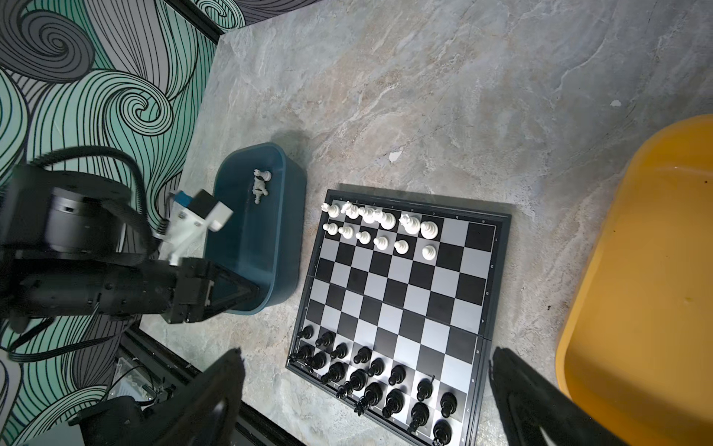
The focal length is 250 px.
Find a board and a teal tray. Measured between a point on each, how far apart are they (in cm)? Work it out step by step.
Board: at (405, 290), depth: about 30.3 cm
Teal tray: at (247, 250), depth: about 46.3 cm
Offset across the image: about 26.9 cm
Depth offset = 46.3 - 30.3 = 16.0 cm
Distance = sqrt(offset across the image^2 + depth offset^2) = sqrt(26.9^2 + 16.0^2) = 31.3 cm
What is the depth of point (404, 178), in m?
0.35
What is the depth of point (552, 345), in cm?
25.0
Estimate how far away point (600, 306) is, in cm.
23.7
